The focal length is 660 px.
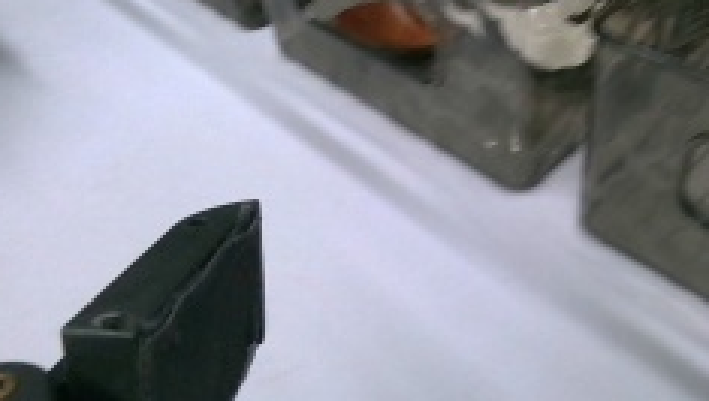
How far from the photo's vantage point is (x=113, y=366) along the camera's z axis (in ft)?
0.21

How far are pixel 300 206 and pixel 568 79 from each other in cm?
10.4

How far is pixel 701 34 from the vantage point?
0.24m

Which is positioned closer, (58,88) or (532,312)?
(532,312)

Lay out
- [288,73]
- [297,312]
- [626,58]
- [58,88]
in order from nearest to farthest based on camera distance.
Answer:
[626,58] < [297,312] < [288,73] < [58,88]

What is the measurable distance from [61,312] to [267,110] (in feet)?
0.36

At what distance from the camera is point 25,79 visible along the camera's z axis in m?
0.33

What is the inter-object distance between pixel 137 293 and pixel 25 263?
19.9 cm

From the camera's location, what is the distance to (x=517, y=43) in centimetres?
18.4

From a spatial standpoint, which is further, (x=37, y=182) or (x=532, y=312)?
(x=37, y=182)

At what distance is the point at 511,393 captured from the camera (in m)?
0.18

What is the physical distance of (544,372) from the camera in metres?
0.18

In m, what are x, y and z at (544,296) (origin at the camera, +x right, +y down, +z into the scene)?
(0.059, 0.030, 0.197)

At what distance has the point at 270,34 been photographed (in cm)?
32.8

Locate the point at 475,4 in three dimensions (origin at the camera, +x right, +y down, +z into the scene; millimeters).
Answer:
(35, -57, 185)

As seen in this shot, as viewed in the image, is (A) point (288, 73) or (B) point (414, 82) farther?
(A) point (288, 73)

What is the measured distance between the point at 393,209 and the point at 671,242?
0.306ft

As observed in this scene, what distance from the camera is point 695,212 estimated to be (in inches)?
6.66

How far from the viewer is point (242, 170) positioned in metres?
0.26

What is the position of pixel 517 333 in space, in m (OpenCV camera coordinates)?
(0.048, 0.039, 0.190)

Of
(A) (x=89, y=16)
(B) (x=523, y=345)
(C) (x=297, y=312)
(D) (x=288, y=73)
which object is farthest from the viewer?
(A) (x=89, y=16)

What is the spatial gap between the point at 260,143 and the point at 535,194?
0.11m
